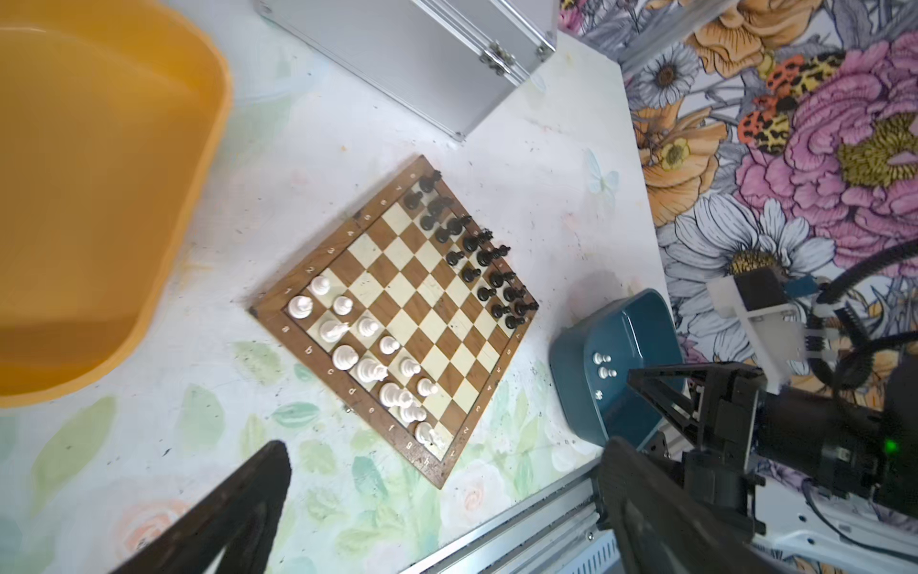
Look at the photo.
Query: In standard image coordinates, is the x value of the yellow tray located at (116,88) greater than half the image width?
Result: No.
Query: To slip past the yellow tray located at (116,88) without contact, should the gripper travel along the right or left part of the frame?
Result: Right.
